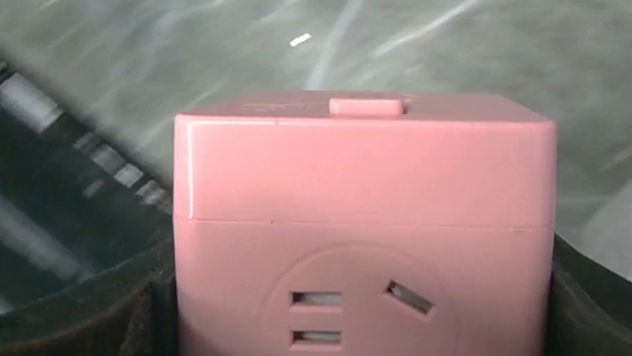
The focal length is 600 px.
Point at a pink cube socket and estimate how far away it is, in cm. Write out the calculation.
Pixel: (361, 195)
Edges: (177, 281), (549, 281)
Span in pixels = 549 - 177 = 372 px
Actual span ≈ 5.9 cm
Distance = focal length * actual span / span in pixels = 600 * 5.9 / 372 = 9.5 cm
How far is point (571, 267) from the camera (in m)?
0.099
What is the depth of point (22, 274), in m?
0.304
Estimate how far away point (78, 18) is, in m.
0.261
